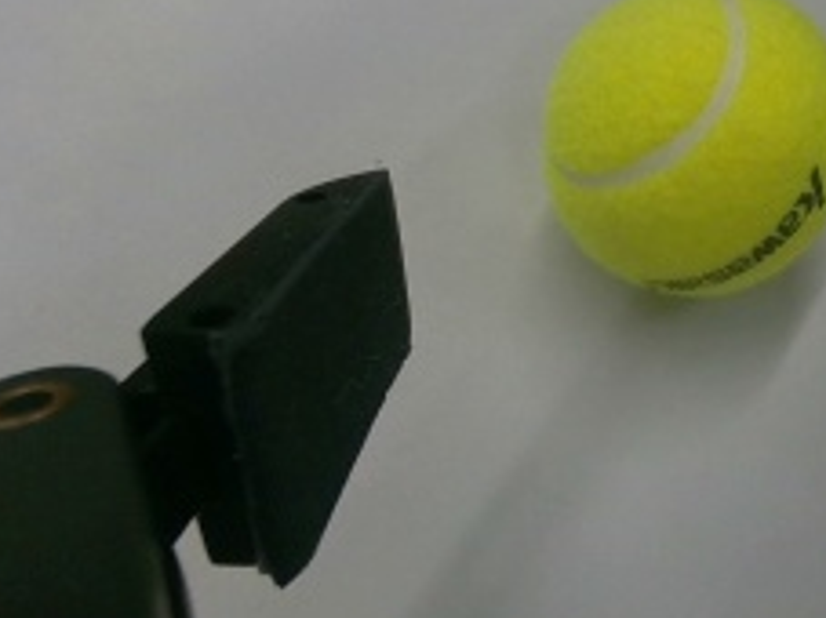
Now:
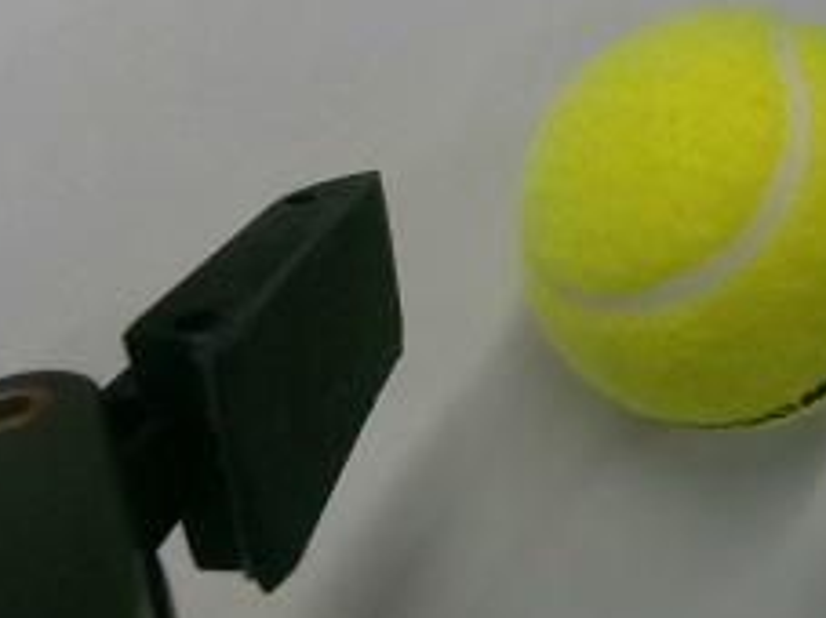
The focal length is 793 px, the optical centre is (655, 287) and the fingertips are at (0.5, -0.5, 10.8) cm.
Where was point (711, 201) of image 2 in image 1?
[677, 96]
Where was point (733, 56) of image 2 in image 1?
[693, 1]
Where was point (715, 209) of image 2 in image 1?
[680, 101]
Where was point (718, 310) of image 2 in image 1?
[685, 174]
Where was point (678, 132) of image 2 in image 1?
[654, 52]
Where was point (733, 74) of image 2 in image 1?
[692, 12]
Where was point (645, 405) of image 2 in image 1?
[639, 264]
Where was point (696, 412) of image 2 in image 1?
[675, 263]
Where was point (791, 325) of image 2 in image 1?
[737, 184]
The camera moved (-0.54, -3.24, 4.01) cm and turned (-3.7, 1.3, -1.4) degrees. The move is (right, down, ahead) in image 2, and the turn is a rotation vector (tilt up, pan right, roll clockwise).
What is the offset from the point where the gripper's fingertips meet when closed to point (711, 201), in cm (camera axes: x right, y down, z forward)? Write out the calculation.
Same point in image 1: (677, 96)
Lens distortion: small
Without the rotation = (677, 96) rotated by (3.7, -1.3, 1.4) degrees = (665, 41)
Disparity in y = 41 - 201 = -160 px
Pixels from centre = 41 - 287 = -246 px
Depth = (focal length * move down - pixels from centre * move ahead) / disparity = (793 * (-3.24) - (-246) * 4.01) / (-160) = (-2569.32 - (-986.46)) / (-160) = -1582.86 / (-160) = 9.9 cm
Right of the camera = (x - centre x) * depth / focal length = (711 - 655) * 9.9 / 793 = 0.7 cm
Down from the camera = (y - centre y) * depth / focal length = (201 - 287) * 9.9 / 793 = -1.1 cm
Offset = (right, down, depth) - fingertips = (0.7, -1.1, 9.9) - (0.5, -0.5, 10.8) = (0.2, -0.6, -0.9) cm
Would the fingertips close on that exact spot? yes
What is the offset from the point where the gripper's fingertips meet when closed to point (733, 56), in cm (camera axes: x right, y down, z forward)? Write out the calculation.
Same point in image 1: (693, 1)
Lens distortion: small
Without the rotation = (693, 1) rotated by (3.7, -1.3, 1.4) degrees = (684, -57)
Disparity in y = -57 - 56 = -113 px
Pixels from centre = -57 - 287 = -344 px
Depth = (focal length * move down - pixels from centre * move ahead) / disparity = (793 * (-3.24) - (-344) * 4.01) / (-113) = (-2569.32 - (-1379.44)) / (-113) = -1189.88 / (-113) = 10.5 cm
Right of the camera = (x - centre x) * depth / focal length = (733 - 655) * 10.5 / 793 = 1.0 cm
Down from the camera = (y - centre y) * depth / focal length = (56 - 287) * 10.5 / 793 = -3.1 cm
Offset = (right, down, depth) - fingertips = (1.0, -3.1, 10.5) - (0.5, -0.5, 10.8) = (0.5, -2.6, -0.3) cm
Would the fingertips close on that exact spot? no
